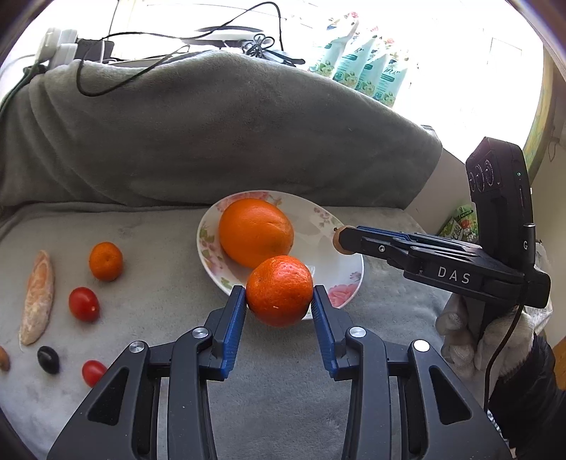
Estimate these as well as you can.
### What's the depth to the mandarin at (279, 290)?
approximately 0.103 m

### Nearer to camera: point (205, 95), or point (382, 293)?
point (205, 95)

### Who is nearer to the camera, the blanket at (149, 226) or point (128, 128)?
point (128, 128)

